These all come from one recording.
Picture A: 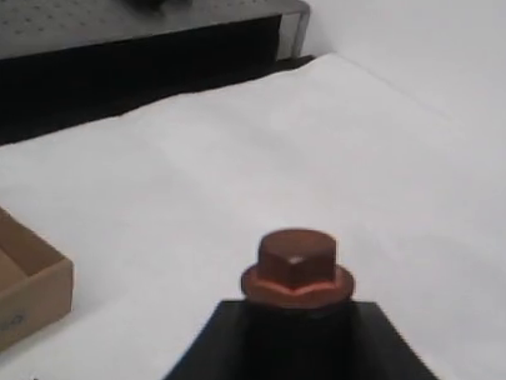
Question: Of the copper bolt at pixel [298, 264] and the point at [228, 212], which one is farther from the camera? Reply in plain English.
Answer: The more distant is the point at [228, 212].

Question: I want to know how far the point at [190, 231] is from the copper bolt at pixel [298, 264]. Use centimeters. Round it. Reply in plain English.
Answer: Around 42 centimeters, point to point.

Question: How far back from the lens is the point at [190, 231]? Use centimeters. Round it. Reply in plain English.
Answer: The depth is 52 centimeters.

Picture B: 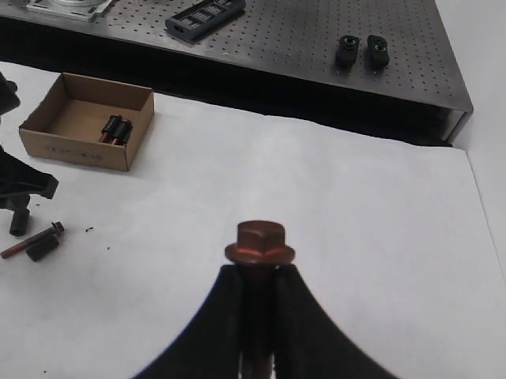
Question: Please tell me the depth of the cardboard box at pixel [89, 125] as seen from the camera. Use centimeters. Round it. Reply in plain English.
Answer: The depth is 63 centimeters.

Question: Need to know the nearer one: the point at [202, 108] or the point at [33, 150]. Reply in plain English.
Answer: Looks like the point at [33, 150].

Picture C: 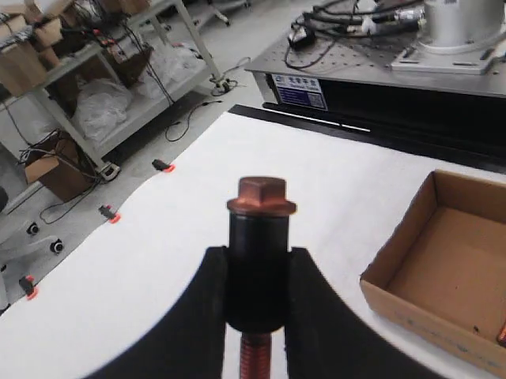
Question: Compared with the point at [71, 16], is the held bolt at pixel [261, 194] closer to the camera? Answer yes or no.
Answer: Yes.

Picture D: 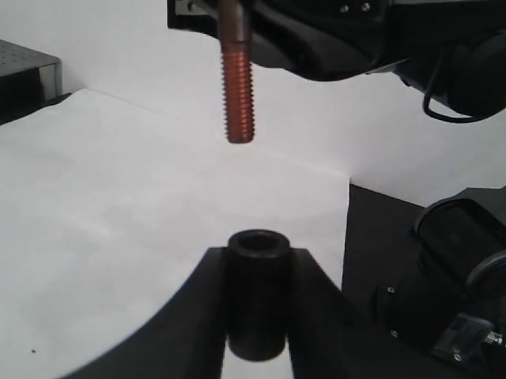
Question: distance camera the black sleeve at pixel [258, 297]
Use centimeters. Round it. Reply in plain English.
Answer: Estimated at 11 centimeters.

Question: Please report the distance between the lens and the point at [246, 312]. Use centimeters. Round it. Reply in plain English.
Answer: 11 centimeters.

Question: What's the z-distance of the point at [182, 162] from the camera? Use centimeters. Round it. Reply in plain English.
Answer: Somewhere near 65 centimeters.

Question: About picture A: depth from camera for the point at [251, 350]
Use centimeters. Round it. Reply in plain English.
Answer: 11 centimeters.

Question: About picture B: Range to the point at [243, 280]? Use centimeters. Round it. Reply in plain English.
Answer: 10 centimeters, roughly.

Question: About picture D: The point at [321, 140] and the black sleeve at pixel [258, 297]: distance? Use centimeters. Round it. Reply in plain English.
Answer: Around 62 centimeters, point to point.

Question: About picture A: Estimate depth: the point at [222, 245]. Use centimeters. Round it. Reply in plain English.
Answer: Roughly 51 centimeters from the viewpoint.

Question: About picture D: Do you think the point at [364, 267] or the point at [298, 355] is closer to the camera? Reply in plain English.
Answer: Should be the point at [298, 355].

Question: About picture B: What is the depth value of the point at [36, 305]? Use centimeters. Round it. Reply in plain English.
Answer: The depth is 44 centimeters.

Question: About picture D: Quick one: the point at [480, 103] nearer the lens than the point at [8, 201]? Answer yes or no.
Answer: Yes.

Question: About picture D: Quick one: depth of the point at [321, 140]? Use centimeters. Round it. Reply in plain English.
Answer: About 71 centimeters.

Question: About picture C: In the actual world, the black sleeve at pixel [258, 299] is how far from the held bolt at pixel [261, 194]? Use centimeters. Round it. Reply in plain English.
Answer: It's about 3 centimeters.

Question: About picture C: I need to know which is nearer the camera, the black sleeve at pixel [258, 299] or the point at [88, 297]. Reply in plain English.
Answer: The black sleeve at pixel [258, 299] is closer to the camera.

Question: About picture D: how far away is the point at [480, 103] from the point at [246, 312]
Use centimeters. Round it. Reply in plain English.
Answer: Approximately 22 centimeters.

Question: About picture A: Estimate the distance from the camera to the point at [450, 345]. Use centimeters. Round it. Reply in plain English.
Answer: Depth: 48 centimeters.

